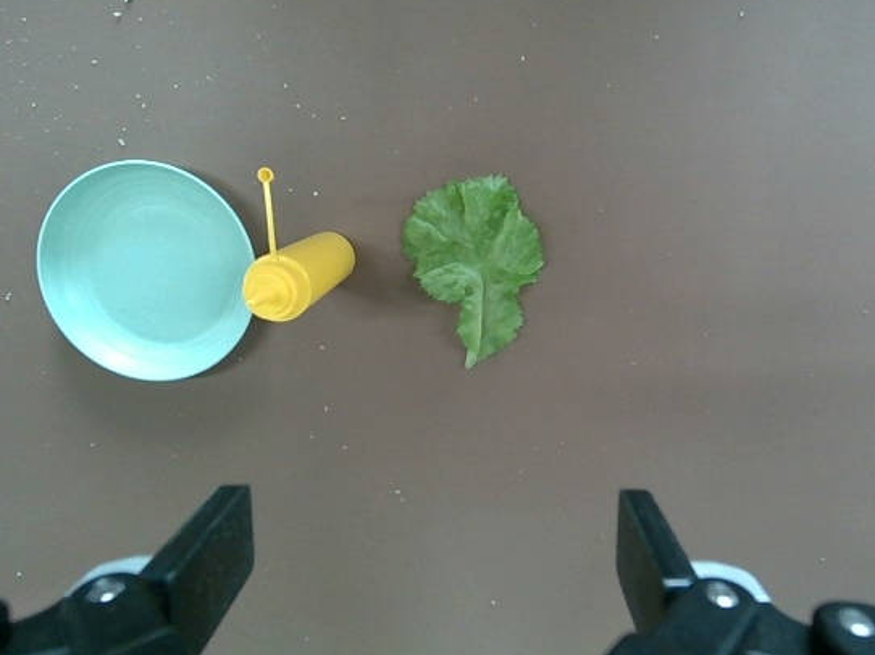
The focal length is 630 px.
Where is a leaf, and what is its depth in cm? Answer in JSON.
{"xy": [472, 246], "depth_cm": 54.8}
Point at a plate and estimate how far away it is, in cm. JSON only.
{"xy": [146, 257], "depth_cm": 56.5}
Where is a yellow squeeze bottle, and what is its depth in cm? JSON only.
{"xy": [289, 278], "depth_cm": 41.8}
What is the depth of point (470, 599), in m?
0.622
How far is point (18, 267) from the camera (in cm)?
57.5
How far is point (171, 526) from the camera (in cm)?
61.8
